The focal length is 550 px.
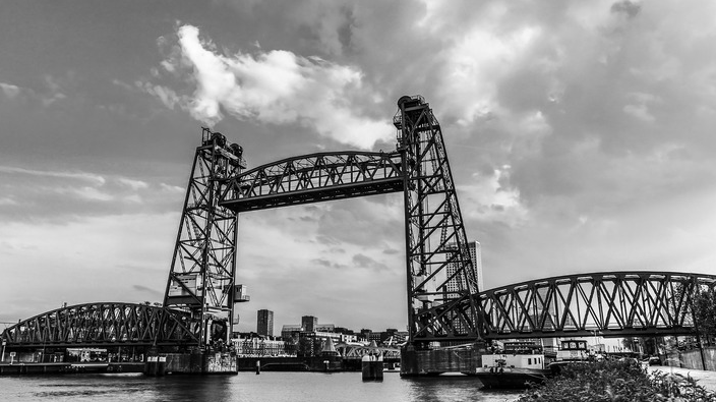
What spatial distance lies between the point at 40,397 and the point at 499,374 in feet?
141

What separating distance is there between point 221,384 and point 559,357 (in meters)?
42.5

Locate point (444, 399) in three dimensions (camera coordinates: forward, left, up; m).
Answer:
(42.57, -6.77, -15.46)

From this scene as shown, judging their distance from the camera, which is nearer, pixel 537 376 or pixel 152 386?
pixel 537 376

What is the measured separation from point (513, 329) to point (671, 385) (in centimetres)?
7154

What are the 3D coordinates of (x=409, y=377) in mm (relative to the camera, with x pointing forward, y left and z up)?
(77970, -7326, -25141)

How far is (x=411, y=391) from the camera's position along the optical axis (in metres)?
53.1

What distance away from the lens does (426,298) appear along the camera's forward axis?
79.0 m

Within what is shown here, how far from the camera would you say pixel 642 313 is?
2939 inches

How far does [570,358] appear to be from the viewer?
61527mm

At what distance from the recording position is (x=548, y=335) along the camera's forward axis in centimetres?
7760

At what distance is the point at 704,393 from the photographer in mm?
8729

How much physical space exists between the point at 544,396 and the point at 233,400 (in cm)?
4029

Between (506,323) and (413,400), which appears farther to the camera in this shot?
(506,323)

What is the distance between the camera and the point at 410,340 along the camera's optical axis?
7852 centimetres

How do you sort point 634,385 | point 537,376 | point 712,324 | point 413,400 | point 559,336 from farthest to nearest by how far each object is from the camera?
point 559,336 > point 712,324 > point 537,376 > point 413,400 > point 634,385

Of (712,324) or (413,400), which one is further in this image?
(712,324)

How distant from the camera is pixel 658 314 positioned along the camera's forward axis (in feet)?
244

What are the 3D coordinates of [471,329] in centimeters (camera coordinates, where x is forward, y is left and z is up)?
(7974, -1649, -1869)

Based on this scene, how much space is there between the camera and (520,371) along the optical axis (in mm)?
52964

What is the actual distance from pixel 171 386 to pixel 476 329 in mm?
41382

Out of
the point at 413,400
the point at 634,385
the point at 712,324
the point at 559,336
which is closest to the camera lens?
the point at 634,385

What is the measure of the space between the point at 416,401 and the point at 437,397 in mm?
2903
